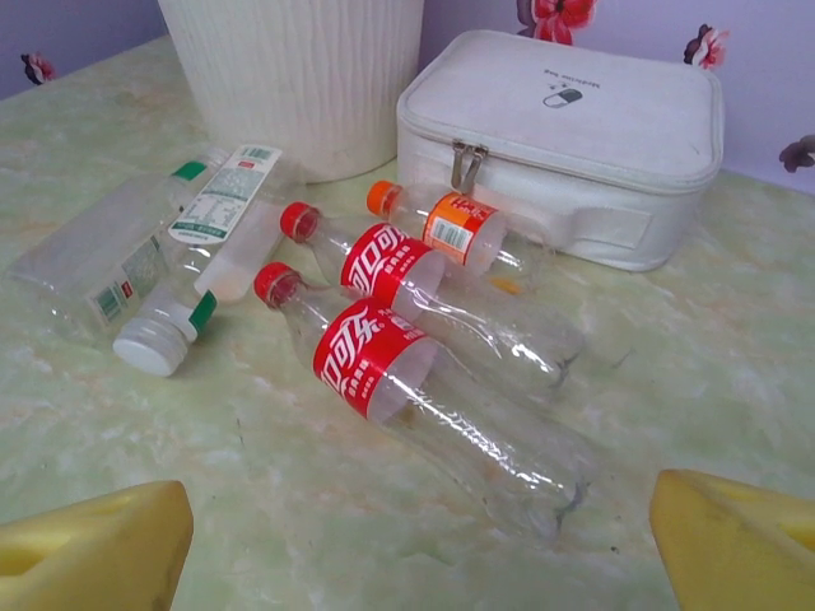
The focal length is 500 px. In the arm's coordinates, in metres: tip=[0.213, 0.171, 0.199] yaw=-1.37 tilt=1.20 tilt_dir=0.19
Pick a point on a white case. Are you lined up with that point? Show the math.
White case: pixel (604, 145)
Where the gripper would land if lowered straight down: below the picture
Gap right in the picture ≈ 0.145 m
Gap up in the picture ≈ 0.304 m
Picture right, in the arm's axes = (cos(yaw), sin(yaw)) = (cos(-1.37), sin(-1.37)) = (0.199, -0.980)
Picture up, in the arm's axes = (-sin(yaw), cos(yaw)) = (0.980, 0.199)
Move = gap right × picture right + gap up × picture up = 0.145 × (0.199, -0.980) + 0.304 × (0.980, 0.199) = (0.327, -0.082) m
Goal = tip + move = (0.213, 0.171) + (0.327, -0.082) = (0.540, 0.089) m
Distance to move = √(0.327² + (-0.082)²) = 0.337 m
Lined up (within 0.02 m)? 0.337 ≥ 0.02, so no
